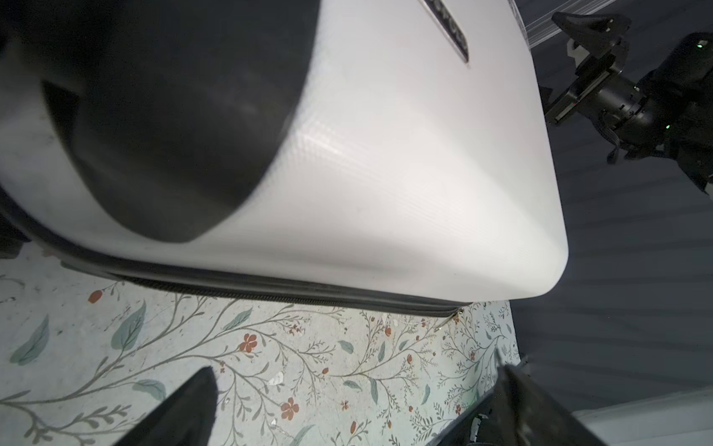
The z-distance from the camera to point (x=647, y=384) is 548 millimetres.
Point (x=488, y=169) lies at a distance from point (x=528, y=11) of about 769 millimetres.
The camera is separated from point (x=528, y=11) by 653 millimetres.
